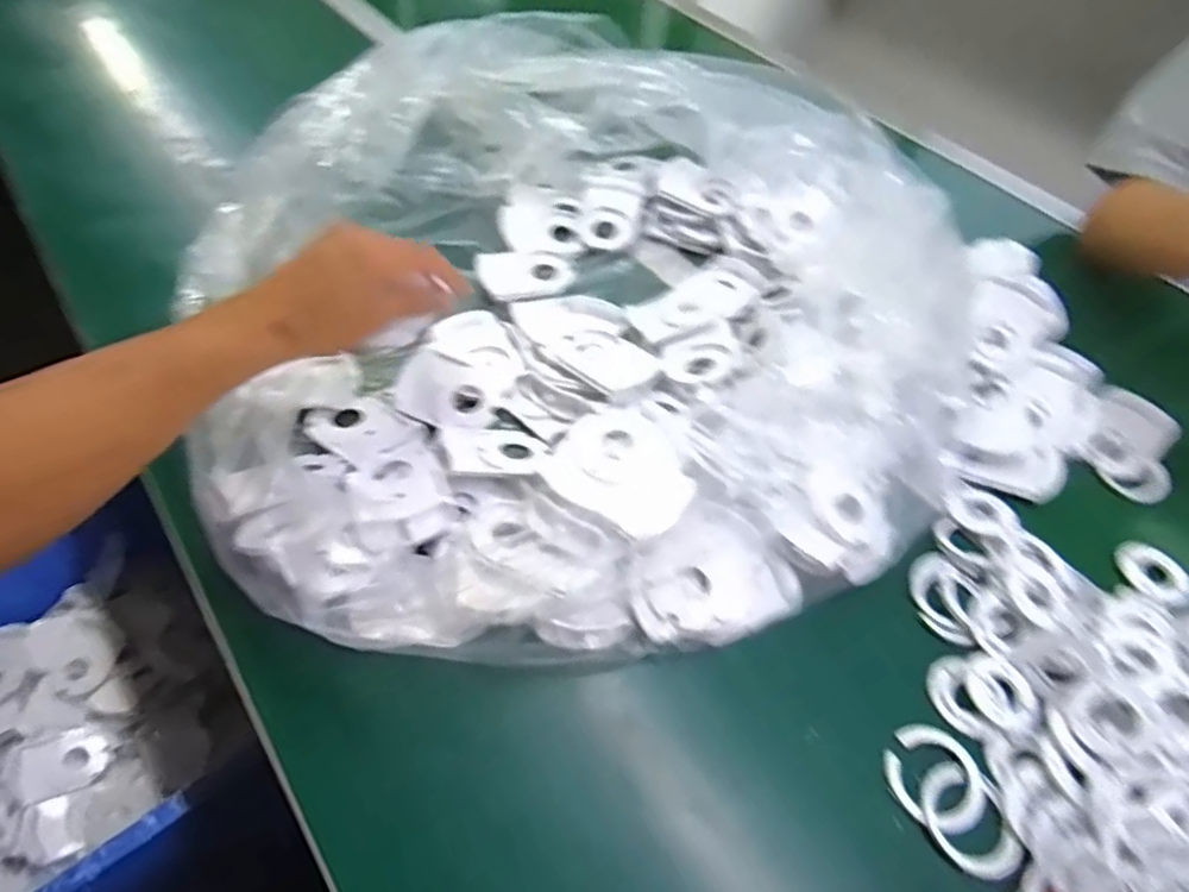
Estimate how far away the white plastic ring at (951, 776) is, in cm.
38.7
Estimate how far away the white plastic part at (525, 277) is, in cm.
62.0
